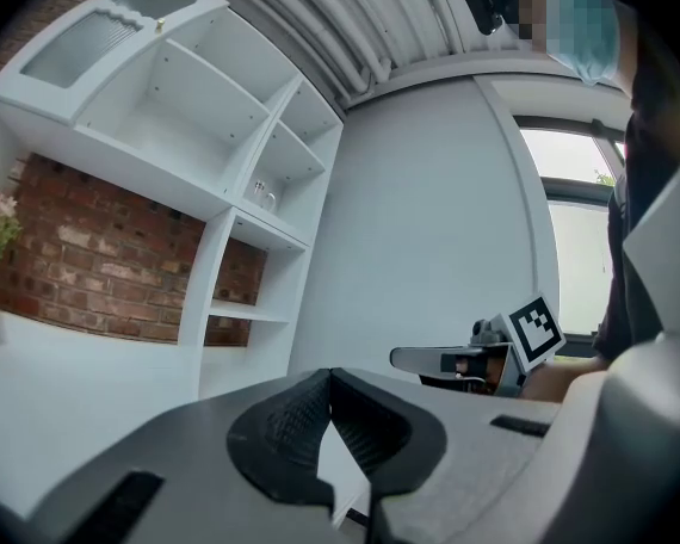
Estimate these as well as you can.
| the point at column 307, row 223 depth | 63.3 cm |
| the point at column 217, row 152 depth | 51.2 cm |
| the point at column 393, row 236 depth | 82.6 cm |
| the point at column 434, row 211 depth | 75.0 cm |
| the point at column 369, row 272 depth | 84.1 cm |
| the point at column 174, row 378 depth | 33.3 cm |
